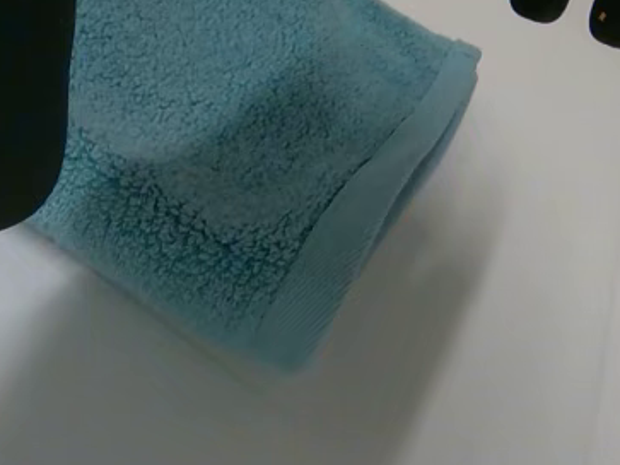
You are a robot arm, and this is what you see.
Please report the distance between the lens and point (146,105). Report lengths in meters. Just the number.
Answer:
0.207
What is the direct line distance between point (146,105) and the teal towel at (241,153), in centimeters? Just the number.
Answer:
3.3
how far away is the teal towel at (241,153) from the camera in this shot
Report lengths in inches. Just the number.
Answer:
8.1
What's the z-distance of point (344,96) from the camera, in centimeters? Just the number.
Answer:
24.2
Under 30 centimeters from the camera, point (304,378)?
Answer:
Yes
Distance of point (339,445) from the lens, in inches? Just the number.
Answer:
7.0
